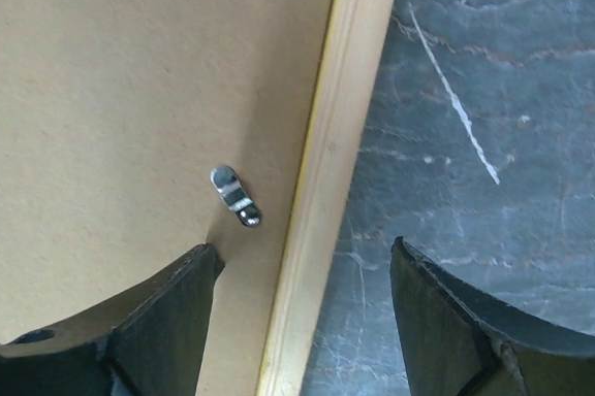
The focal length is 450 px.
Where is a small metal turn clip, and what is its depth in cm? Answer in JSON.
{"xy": [235, 194], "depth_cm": 15.4}
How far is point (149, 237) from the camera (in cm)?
15.9
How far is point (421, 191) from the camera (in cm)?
16.1
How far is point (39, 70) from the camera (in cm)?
13.6
